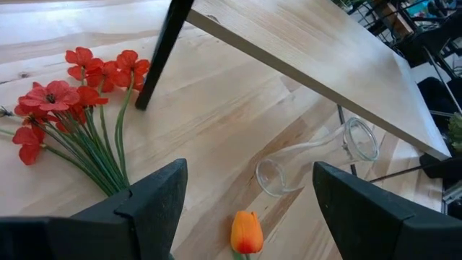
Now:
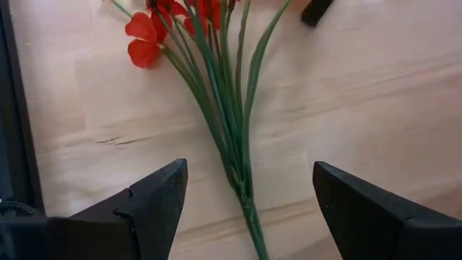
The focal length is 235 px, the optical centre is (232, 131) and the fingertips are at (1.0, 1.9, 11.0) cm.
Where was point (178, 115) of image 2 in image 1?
[69, 188]
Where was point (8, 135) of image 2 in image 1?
out of view
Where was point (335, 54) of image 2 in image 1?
[161, 122]
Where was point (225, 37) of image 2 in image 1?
[93, 127]
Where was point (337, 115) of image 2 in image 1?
[174, 154]
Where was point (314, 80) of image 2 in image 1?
[154, 139]
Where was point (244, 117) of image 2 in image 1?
[121, 171]
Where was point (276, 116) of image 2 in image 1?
[140, 166]
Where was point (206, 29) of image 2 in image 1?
[76, 126]
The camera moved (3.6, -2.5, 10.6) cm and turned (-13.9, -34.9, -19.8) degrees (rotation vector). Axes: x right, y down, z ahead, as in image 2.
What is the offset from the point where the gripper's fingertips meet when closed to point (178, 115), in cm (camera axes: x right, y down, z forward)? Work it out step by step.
In image 1: (69, 188)
Lens distortion: small
With the camera's turn undone = (69, 188) rotated by (13.9, 34.9, 19.8) degrees = (233, 99)
Parallax in x = 233 - 178 = 55 px
Pixels from centre = 233 - 232 = 1 px
Depth = (focal length * move right - pixels from centre * move ahead) / parallax = (235 * 3.6 - 1 * 10.6) / 55 = (846 - 10.6) / 55 = 835.4 / 55 = 15.2 cm
Right of the camera = (x - centre x) * depth / focal length = (178 - 232) * 15.2 / 235 = -3.5 cm
Down from the camera = (y - centre y) * depth / focal length = (115 - 131) * 15.2 / 235 = -1.0 cm
Offset = (right, down, depth) - fingertips = (-3.5, -1.0, 15.2) - (1.0, 1.9, 11.0) = (-4.5, -2.9, 4.2) cm
Would the fingertips close on that exact spot? no
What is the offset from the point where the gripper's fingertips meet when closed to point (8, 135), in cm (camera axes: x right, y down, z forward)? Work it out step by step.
In image 1: out of view, so can't triangulate
Depth ≈ 14.2 cm
Right of the camera ≈ -13.8 cm
Down from the camera ≈ 0.2 cm
Offset = (right, down, depth) - fingertips = (-13.8, 0.2, 14.2) - (1.0, 1.9, 11.0) = (-14.8, -1.7, 3.2) cm
Would the fingertips close on that exact spot? no
